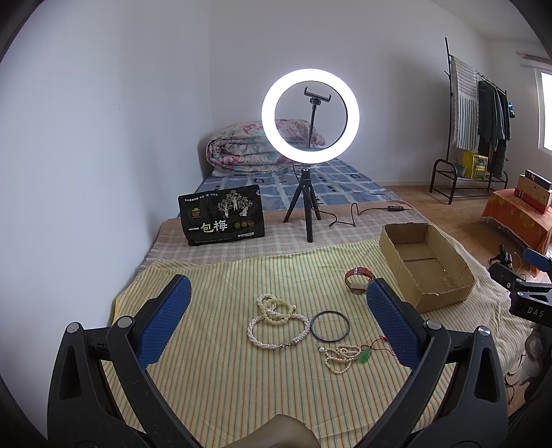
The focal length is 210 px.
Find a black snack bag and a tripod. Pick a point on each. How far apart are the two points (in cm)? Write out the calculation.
Black snack bag: at (217, 215), depth ≈ 57.9 cm
Tripod: at (305, 189), depth ≈ 59.6 cm
Gap across the image ≈ 25.9 cm
Depth gap = 59.6 − 57.9 = 1.7 cm
Total distance = √(gap across the image² + depth gap²) = √(25.9² + 1.7²) = 26.0 cm
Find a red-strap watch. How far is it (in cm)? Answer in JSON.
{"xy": [357, 288], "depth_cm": 40.6}
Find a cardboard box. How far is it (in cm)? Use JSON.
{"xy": [432, 274], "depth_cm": 40.1}
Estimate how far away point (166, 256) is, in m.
0.537
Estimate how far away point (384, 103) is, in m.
1.586
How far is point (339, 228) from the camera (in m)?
0.642
